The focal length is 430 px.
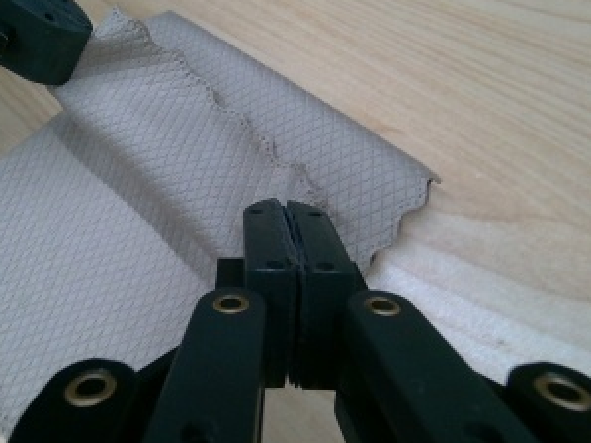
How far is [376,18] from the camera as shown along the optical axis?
0.592 feet

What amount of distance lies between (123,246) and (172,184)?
0.03 meters

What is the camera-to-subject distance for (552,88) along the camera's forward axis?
16.1 centimetres

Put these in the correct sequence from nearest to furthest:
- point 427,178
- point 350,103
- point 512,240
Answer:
point 427,178 → point 512,240 → point 350,103

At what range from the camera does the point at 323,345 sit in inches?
3.00

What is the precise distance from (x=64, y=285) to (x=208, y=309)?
0.08 metres

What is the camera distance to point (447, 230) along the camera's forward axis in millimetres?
136

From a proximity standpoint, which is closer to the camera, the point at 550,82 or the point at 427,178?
the point at 427,178

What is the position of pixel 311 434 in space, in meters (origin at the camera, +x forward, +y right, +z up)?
(0.109, 0.004, -0.054)

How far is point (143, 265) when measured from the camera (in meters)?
0.13

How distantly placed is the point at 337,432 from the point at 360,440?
4.7 centimetres

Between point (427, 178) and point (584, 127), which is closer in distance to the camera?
point (427, 178)

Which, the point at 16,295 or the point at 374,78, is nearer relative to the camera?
the point at 16,295

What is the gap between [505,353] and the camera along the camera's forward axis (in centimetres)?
11.9

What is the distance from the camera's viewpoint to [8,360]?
116 mm

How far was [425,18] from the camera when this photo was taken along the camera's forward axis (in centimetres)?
18.0

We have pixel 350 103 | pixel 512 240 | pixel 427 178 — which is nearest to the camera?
pixel 427 178

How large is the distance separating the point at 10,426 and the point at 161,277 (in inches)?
2.22

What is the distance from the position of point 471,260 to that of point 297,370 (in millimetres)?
75

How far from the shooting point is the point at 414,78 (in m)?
0.17

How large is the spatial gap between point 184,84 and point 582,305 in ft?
0.43

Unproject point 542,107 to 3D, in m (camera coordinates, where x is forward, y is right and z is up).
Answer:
(0.158, 0.084, 0.039)

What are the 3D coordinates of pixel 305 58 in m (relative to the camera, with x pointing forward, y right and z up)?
(0.171, 0.003, 0.064)
